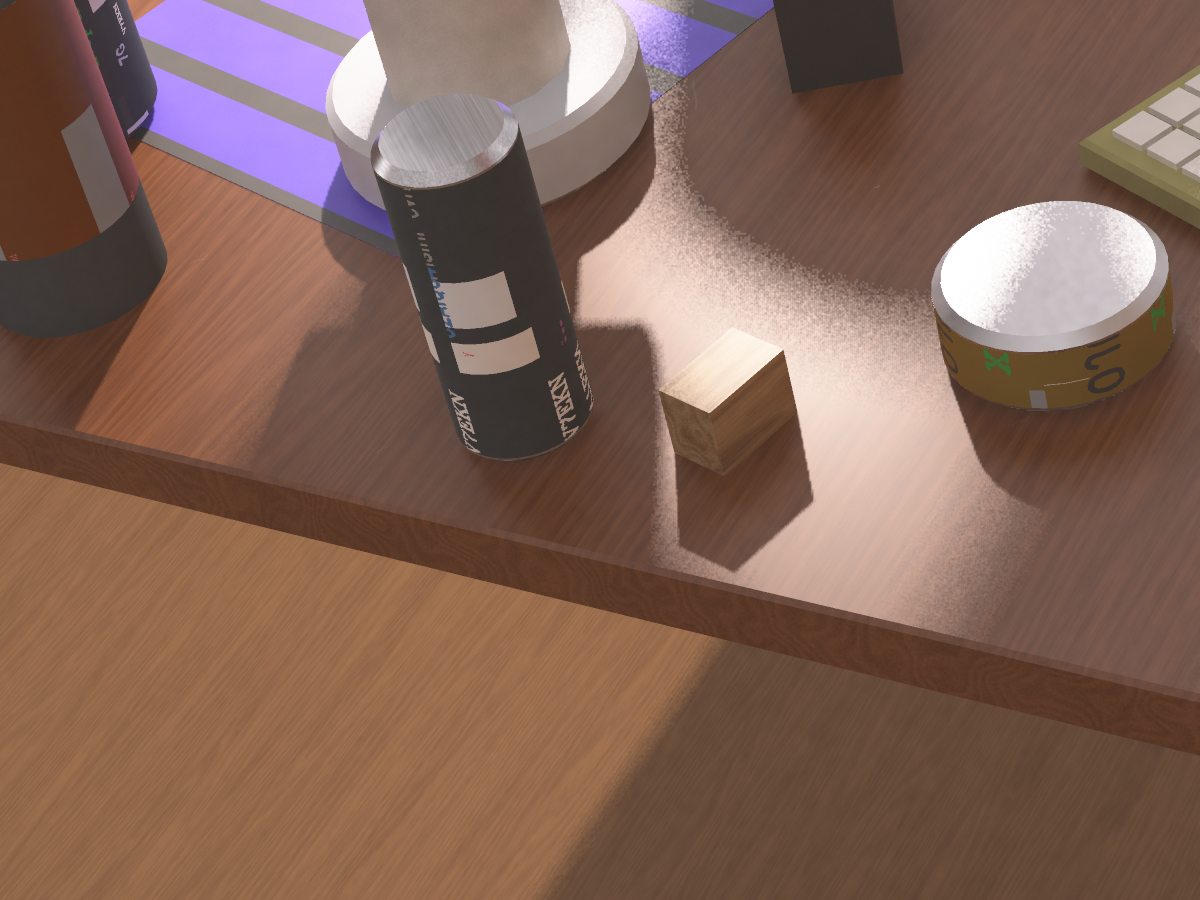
Query: Find the distance between the can at 483,275 and the camera. Give it in feet. Digits only.
Result: 3.7
Query: Determine the distance from the can at 483,275 to the block at 728,401. Give it in feet. Digits only.
Result: 0.3
Query: How far back from the lens is the block at 728,401 (feet)? Digits only.
Result: 3.8
Query: How far is the spot at 868,37 from me, looking through this camera (feet)? Digits only.
Result: 4.3
Query: If I'm looking through this camera, how far away is the spot at 1047,322 (feet)? Digits only.
Result: 3.8
